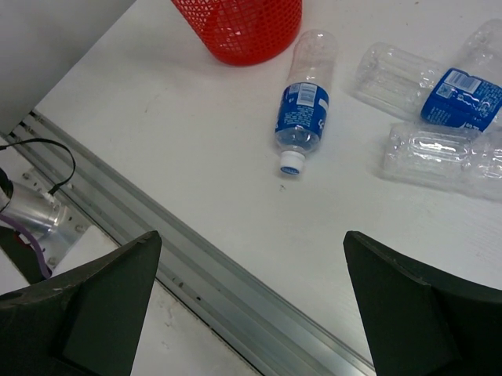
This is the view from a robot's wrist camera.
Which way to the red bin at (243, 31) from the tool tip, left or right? left
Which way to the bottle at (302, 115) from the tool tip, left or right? right
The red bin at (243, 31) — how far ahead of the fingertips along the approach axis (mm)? 402 mm
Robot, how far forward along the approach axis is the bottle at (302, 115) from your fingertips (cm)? 24.3 cm
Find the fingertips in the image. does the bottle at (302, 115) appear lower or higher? higher
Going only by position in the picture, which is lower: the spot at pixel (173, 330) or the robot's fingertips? the spot at pixel (173, 330)
